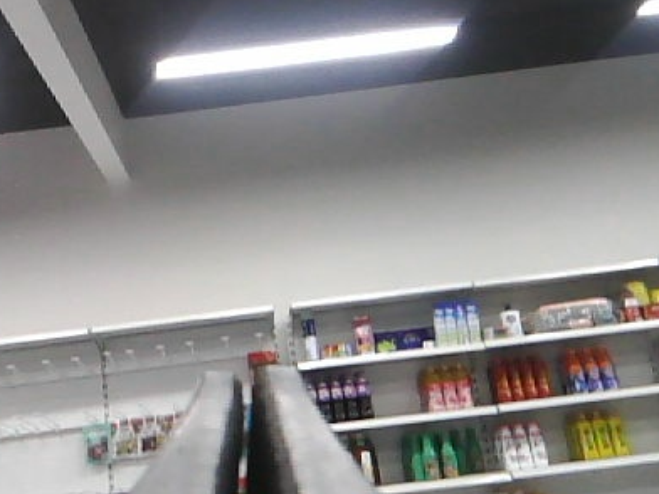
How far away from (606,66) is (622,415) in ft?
6.520

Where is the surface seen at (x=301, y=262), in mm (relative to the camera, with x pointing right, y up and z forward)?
(-151, -87, 4510)

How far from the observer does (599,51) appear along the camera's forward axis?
4.985 m

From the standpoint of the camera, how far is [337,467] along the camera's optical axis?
9.0 cm

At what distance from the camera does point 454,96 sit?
483.7cm

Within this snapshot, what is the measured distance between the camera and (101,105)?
389.2cm

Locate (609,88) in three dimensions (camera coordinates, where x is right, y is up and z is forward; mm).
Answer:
(1588, 912, 4910)

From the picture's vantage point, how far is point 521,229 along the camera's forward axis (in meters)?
4.626

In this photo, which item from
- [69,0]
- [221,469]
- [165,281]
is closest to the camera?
[221,469]

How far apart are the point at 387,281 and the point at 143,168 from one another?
1500 mm

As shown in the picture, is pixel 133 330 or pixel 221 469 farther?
pixel 133 330

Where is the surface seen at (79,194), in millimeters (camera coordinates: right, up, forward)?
(-1402, 297, 4560)

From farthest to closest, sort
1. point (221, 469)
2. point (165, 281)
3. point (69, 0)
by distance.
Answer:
1. point (165, 281)
2. point (69, 0)
3. point (221, 469)

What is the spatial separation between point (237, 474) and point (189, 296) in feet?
14.461

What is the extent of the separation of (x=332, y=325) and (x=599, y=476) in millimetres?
1494

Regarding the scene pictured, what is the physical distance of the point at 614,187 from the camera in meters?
4.730

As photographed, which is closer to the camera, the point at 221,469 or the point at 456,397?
the point at 221,469

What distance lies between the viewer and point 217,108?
15.582ft

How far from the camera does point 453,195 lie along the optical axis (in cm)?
466.1

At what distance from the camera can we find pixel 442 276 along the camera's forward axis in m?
4.525

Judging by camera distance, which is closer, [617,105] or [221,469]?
[221,469]

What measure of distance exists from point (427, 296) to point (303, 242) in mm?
745

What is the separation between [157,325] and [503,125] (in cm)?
224.7
